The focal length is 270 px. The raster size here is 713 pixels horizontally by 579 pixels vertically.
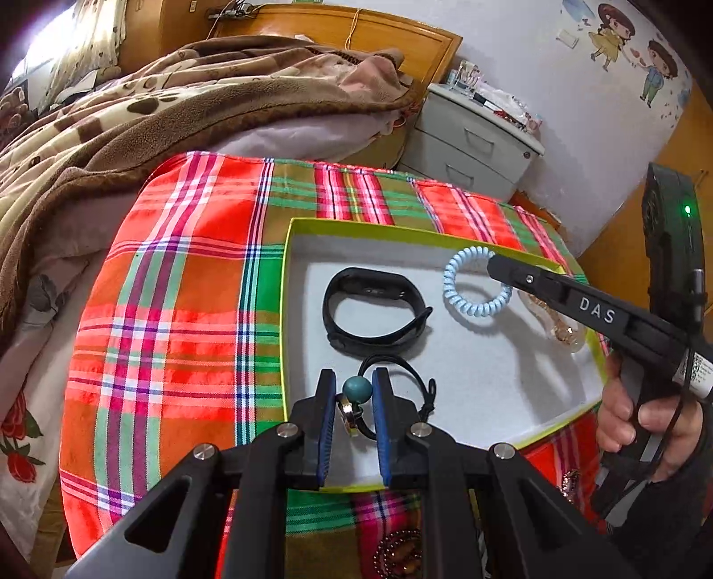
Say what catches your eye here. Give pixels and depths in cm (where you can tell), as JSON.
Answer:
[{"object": "black band", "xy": [374, 312]}, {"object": "plaid cloth", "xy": [178, 285], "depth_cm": 14.5}, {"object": "teal-bead cord bracelet", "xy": [358, 389]}]

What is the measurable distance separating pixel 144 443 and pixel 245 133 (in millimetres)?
399

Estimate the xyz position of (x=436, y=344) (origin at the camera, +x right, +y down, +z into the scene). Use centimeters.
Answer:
(5.5, 2.5, 17.1)

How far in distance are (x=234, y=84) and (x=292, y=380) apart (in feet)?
1.529

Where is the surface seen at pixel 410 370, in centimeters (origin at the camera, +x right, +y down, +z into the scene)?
(3.3, 3.7, 15.3)

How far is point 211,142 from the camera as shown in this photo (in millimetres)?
293

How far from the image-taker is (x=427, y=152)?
75.1 cm

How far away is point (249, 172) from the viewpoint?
0.219m

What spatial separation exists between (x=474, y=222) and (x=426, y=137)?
0.632m

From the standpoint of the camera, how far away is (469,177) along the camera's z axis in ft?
2.451

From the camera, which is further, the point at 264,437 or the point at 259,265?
the point at 259,265

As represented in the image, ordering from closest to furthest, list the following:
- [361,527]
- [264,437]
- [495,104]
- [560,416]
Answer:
[264,437], [361,527], [560,416], [495,104]

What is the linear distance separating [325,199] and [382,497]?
222 millimetres

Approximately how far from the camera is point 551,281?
11.6 cm

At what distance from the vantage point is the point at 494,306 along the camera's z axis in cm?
16.8

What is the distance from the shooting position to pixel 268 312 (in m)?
0.155

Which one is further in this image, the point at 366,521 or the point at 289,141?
the point at 289,141

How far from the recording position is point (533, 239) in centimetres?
30.5
